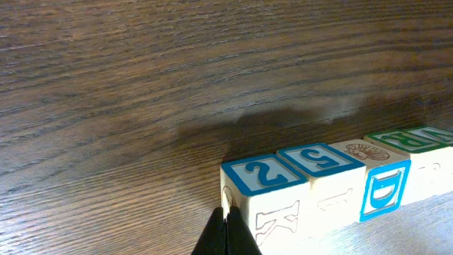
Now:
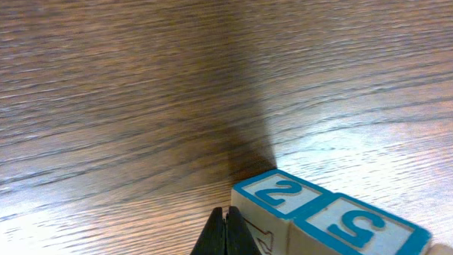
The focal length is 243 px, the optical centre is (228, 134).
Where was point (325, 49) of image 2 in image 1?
[238, 14]
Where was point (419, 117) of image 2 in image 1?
[346, 90]
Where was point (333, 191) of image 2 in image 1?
hidden
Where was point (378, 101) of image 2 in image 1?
[302, 73]
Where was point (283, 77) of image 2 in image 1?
[192, 45]
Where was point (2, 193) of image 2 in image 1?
out of view
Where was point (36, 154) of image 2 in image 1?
out of view
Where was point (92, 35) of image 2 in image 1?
out of view
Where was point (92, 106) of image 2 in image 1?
out of view
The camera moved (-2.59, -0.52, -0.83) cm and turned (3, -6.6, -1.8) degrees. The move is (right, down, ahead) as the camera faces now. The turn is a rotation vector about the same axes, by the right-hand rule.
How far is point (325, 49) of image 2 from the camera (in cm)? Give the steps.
In image 1: (238, 14)
Lens distortion: small
Without the rotation = (238, 14) rotated by (-3, 6.6, 1.8) degrees = (269, 29)
Parallax in x = 269 - 325 = -56 px
Pixels from centre = 269 - 228 = 41 px
Depth = (focal length * move right - pixels from centre * move ahead) / parallax = (243 * (-2.59) - 41 * (-0.83)) / (-56) = (-629.37 - (-34.03)) / (-56) = -595.34 / (-56) = 10.6 cm
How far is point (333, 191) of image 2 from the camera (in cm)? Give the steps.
In image 1: hidden, so can't triangulate
Depth: about 12.7 cm
